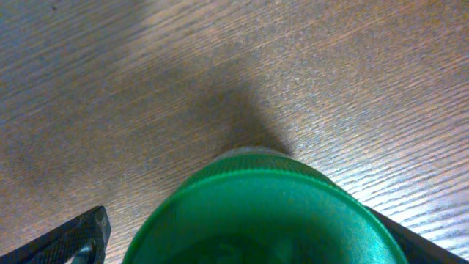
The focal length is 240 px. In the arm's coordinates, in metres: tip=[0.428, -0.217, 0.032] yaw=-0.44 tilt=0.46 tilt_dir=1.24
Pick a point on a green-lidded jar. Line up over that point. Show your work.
Green-lidded jar: pixel (258, 211)
Spot straight below the gripper: (236, 195)
Offset right in the picture: about 0.008 m
Offset up in the picture: about 0.017 m (as if seen from straight overhead; perspective puts the point's pixel below the landing spot)
Picture right, in the arm's axes = (cos(yaw), sin(yaw)) = (cos(-0.44), sin(-0.44)) = (0.905, -0.426)
Picture up, in the arm's axes = (-sin(yaw), cos(yaw)) = (0.426, 0.905)
Move = offset right * picture right + offset up * picture up = 0.008 * (0.905, -0.426) + 0.017 * (0.426, 0.905) = (0.014, 0.012) m
Target = tip + move = (0.428, -0.217) + (0.014, 0.012) = (0.442, -0.205) m
Length of the move = sqrt(0.014^2 + 0.012^2) = 0.018 m
Lined up already (within 0.02 m)? 0.018 < 0.02, so yes
